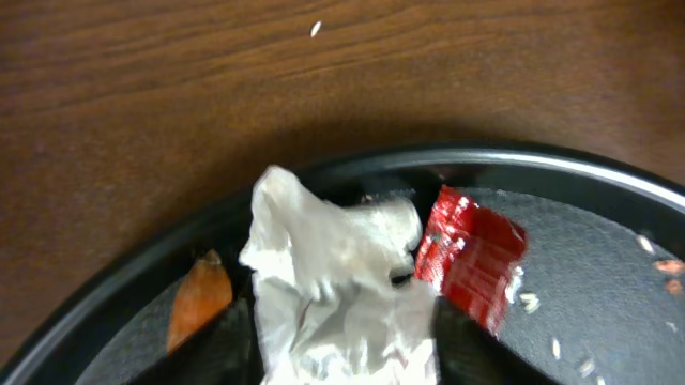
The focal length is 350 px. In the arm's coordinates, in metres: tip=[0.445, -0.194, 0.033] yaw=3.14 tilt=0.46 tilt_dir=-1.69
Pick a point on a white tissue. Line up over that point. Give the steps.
White tissue: pixel (344, 325)
Spot straight below the gripper: (337, 298)
Offset right in the image ~ 0.002 m
Offset up in the image ~ -0.008 m
Image right, in the arm's axes = (cos(yaw), sin(yaw)) = (cos(3.14), sin(3.14)) = (-1.000, 0.002)
Image up, in the arm's axes = (-sin(yaw), cos(yaw)) = (-0.002, -1.000)
Move = offset right * image right + offset up * image up = 0.002 * (-1.000, 0.002) + (-0.008) * (-0.002, -1.000) = (-0.002, 0.008) m
New position = tip + move = (0.445, -0.194) + (-0.002, 0.008) = (0.443, -0.186) m
Length of the move = sqrt((-0.002)**2 + 0.008**2) = 0.008 m
Lined up to begin with (within 0.02 m)? 0.008 < 0.02, so yes
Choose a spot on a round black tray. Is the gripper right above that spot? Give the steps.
Round black tray: pixel (585, 202)
Spot straight below the gripper: (337, 298)
Offset right in the image ~ 0.096 m
Offset up in the image ~ 0.031 m
Image right, in the arm's axes = (cos(yaw), sin(yaw)) = (cos(3.14), sin(3.14)) = (-1.000, 0.002)
Image up, in the arm's axes = (-sin(yaw), cos(yaw)) = (-0.002, -1.000)
Move = offset right * image right + offset up * image up = 0.096 * (-1.000, 0.002) + 0.031 * (-0.002, -1.000) = (-0.096, -0.031) m
New position = tip + move = (0.445, -0.194) + (-0.096, -0.031) = (0.349, -0.225) m
Length of the move = sqrt((-0.096)**2 + (-0.031)**2) = 0.101 m
Lined up (within 0.02 m)? 0.101 >= 0.02, so no
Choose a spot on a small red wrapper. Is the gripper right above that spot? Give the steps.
Small red wrapper: pixel (469, 258)
Spot straight below the gripper: (337, 298)
Offset right in the image ~ 0.045 m
Offset up in the image ~ 0.012 m
Image right, in the arm's axes = (cos(yaw), sin(yaw)) = (cos(3.14), sin(3.14)) = (-1.000, 0.002)
Image up, in the arm's axes = (-sin(yaw), cos(yaw)) = (-0.002, -1.000)
Move = offset right * image right + offset up * image up = 0.045 * (-1.000, 0.002) + 0.012 * (-0.002, -1.000) = (-0.045, -0.012) m
New position = tip + move = (0.445, -0.194) + (-0.045, -0.012) = (0.400, -0.206) m
Length of the move = sqrt((-0.045)**2 + (-0.012)**2) = 0.047 m
Lined up (within 0.02 m)? 0.047 >= 0.02, so no
